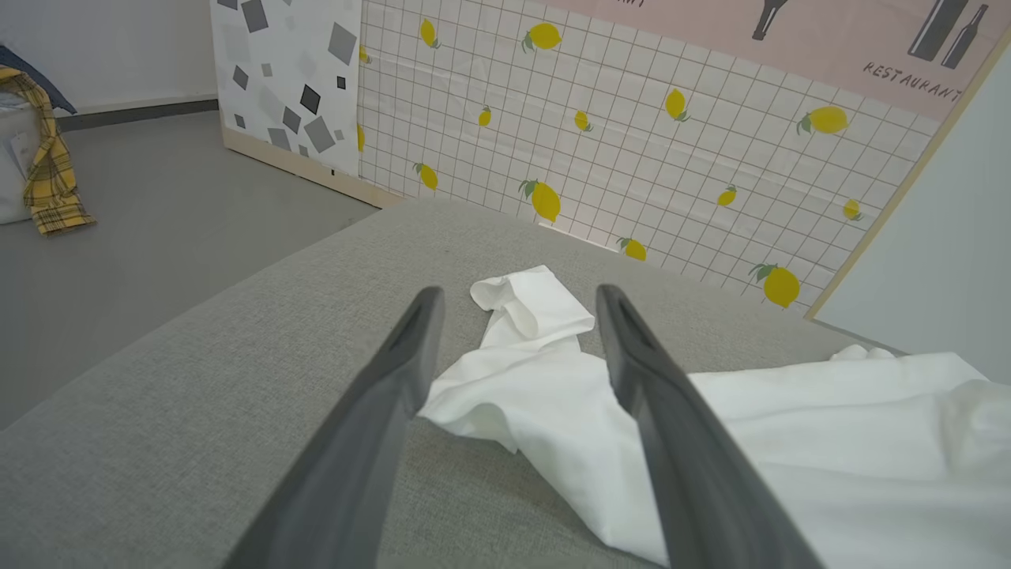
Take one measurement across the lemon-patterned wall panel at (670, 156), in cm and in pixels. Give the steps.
Real size ≈ 123.7 cm
Edge pixels: (361, 64), (876, 218)
Size in pixels = √((876 - 361)² + (218 - 64)²) = 538 px
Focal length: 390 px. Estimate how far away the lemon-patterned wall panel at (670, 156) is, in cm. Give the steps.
Distance = focal length × real size / size in pixels = 390 × 123.7 / 538 = 89.7 cm
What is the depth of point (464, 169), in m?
1.033
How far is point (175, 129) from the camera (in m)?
1.405
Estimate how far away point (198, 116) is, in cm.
154.4
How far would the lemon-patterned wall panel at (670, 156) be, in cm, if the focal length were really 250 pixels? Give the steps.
Distance = focal length × real size / size in pixels = 250 × 123.7 / 538 = 57.5 cm
